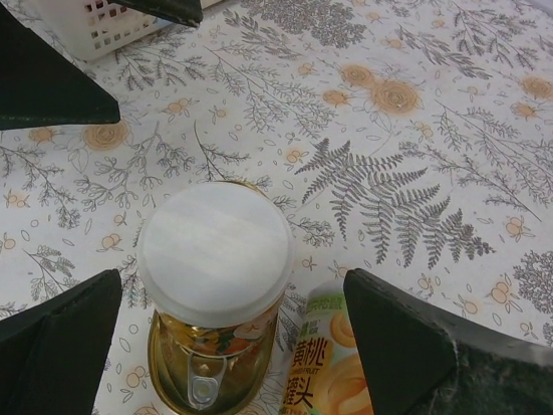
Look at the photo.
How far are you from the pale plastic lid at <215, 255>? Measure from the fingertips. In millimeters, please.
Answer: approximately 14 mm
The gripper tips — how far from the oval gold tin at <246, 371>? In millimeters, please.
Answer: approximately 80 mm
